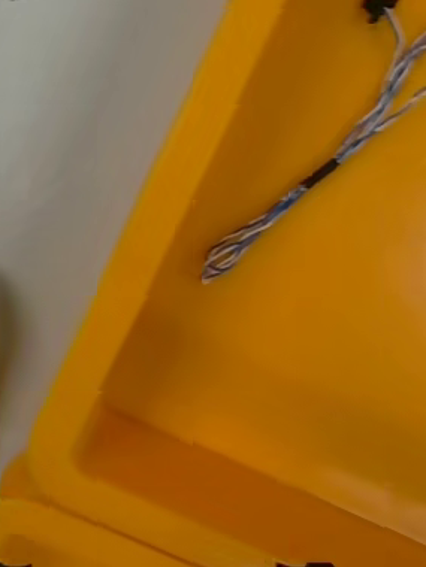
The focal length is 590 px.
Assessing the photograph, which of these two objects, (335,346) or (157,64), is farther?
(335,346)

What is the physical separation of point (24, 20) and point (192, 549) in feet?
0.74

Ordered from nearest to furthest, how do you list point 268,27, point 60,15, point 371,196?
point 268,27
point 60,15
point 371,196

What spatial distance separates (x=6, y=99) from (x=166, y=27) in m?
0.08

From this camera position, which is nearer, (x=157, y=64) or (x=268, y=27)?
(x=268, y=27)

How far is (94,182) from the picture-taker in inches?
10.27

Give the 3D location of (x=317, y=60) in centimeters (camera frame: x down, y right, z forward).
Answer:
(-9.7, 4.5, 26.3)

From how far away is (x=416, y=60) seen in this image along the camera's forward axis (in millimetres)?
267

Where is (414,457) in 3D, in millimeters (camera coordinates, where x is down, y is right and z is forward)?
(84, 97, 292)

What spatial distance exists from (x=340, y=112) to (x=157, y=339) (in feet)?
0.43

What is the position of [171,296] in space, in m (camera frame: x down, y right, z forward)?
(0.006, -0.019, 0.270)

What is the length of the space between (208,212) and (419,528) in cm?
18.8

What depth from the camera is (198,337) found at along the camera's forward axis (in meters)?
0.27

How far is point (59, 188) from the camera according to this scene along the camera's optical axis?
259 mm

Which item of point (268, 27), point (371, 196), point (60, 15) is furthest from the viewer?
point (371, 196)

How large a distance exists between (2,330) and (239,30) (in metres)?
0.16

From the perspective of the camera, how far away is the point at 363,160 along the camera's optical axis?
0.27 metres

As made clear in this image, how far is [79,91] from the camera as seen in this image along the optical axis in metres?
0.26

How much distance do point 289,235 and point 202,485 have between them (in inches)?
4.59

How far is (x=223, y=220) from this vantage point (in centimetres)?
26.8

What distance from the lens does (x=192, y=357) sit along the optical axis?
0.901ft

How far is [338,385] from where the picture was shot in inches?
11.16
